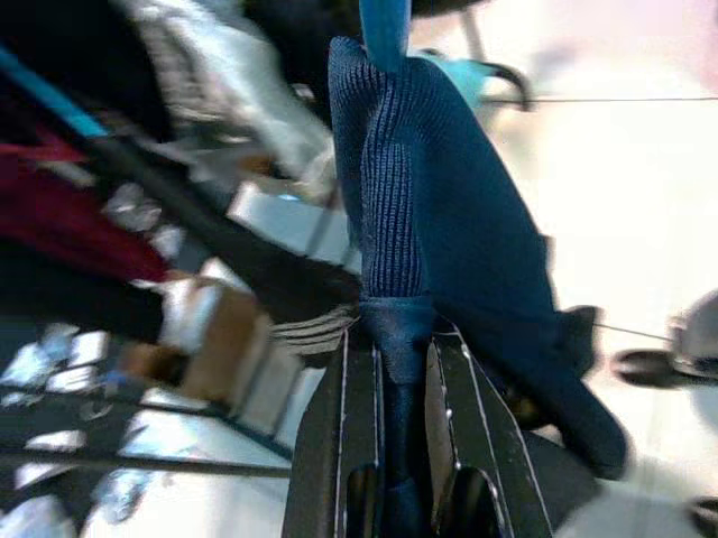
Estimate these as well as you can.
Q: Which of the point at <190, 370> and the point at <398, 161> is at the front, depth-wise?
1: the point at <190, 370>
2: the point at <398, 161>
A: 2
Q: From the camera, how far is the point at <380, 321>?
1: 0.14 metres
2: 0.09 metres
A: 2
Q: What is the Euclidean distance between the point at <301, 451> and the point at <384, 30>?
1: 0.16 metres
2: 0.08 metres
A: 2
